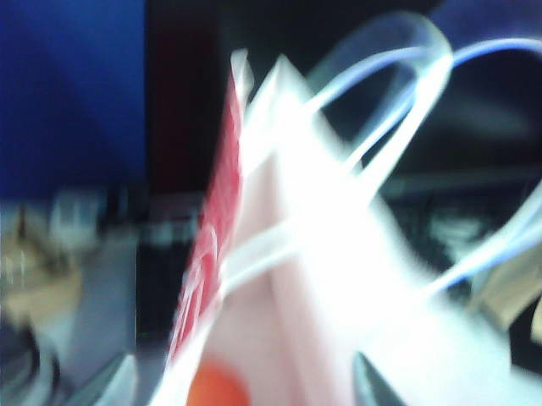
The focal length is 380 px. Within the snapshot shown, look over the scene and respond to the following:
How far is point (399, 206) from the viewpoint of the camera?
0.651m

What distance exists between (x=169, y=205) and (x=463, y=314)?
0.418 m

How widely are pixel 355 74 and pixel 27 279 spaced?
402 mm

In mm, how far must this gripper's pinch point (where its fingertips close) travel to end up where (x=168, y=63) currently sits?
265

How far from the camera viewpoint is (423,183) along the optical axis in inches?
20.75

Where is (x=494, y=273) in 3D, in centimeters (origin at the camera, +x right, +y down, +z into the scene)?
(30.3, 9.8, 54.1)

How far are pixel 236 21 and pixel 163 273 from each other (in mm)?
284

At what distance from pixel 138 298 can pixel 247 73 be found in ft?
0.871

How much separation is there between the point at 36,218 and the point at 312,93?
37.0cm

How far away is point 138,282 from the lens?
433 mm

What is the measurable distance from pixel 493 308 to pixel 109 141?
561mm

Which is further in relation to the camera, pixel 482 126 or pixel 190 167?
pixel 482 126

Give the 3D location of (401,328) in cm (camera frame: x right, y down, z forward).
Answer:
(15.6, 15.8, 48.8)

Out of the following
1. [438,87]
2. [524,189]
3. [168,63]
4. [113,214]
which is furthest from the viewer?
[524,189]

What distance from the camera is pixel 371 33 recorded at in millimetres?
356

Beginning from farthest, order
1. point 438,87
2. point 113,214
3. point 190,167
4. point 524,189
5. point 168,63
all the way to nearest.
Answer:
1. point 524,189
2. point 113,214
3. point 438,87
4. point 190,167
5. point 168,63

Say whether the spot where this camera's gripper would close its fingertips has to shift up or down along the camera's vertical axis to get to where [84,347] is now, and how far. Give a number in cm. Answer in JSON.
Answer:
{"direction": "down", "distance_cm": 10.8}

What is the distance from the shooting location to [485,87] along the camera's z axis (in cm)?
46.4

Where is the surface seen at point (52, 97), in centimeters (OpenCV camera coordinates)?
(-27.8, -13.1, 47.6)

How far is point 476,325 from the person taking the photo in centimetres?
51.5

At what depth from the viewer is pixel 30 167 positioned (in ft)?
1.697

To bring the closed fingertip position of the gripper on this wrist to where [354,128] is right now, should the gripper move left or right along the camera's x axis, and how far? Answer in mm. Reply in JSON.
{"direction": "right", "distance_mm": 92}

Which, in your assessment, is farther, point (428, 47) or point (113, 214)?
point (113, 214)

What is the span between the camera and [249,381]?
1.264ft

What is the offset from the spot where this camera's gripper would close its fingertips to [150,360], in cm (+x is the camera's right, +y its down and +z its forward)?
(-12.1, 12.2, 30.0)

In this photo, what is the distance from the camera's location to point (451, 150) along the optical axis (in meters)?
0.512

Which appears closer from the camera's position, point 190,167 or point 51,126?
point 190,167
